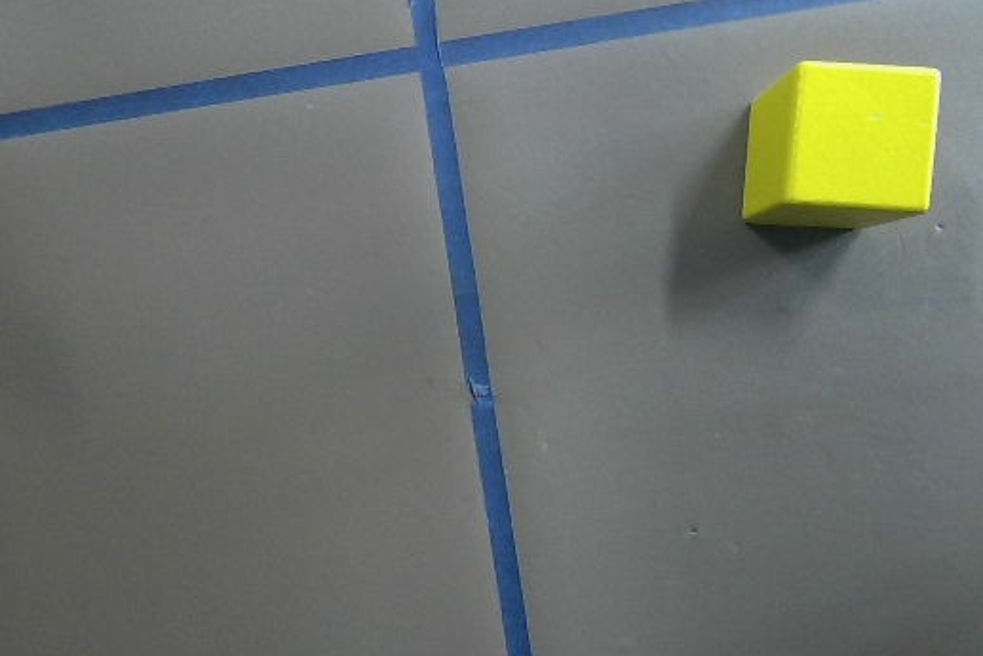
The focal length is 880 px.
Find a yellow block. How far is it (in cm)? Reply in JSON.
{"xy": [841, 156], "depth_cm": 29.6}
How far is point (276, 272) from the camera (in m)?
0.352
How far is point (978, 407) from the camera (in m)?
0.351
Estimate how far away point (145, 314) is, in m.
0.354
